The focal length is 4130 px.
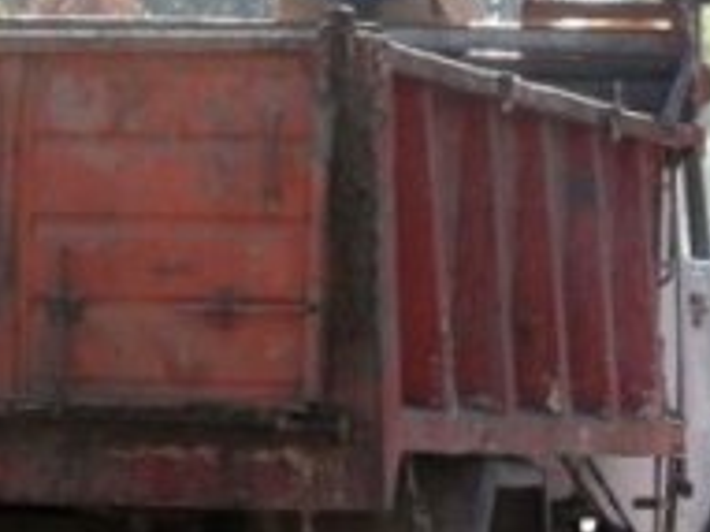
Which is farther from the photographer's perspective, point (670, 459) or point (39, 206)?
point (670, 459)

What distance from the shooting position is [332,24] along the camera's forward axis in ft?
29.7

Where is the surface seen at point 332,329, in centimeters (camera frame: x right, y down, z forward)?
(-5, 14, 910)

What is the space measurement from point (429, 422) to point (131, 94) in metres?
1.00

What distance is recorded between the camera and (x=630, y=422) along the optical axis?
11182mm

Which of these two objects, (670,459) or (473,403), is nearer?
(473,403)

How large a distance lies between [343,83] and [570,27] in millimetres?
3889

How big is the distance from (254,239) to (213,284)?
5.4 inches

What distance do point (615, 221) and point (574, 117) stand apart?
1.61 feet

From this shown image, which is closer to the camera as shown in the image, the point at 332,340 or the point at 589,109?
the point at 332,340

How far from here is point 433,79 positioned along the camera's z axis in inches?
375

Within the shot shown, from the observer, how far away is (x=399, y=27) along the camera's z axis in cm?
1296

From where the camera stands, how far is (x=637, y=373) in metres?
11.3

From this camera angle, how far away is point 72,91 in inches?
366

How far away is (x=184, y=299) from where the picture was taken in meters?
9.23

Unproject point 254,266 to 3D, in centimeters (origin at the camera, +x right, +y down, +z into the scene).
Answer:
(-22, 0, 917)

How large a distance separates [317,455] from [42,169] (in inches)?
36.6

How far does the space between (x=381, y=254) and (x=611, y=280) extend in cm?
196

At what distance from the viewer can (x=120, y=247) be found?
9270 millimetres

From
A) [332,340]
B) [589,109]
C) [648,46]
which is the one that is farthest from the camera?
[648,46]

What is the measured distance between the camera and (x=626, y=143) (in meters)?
11.2

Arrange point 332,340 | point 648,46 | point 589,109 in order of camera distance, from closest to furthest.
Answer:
point 332,340
point 589,109
point 648,46

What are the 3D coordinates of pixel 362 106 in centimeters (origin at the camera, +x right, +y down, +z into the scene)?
(2, -35, 911)
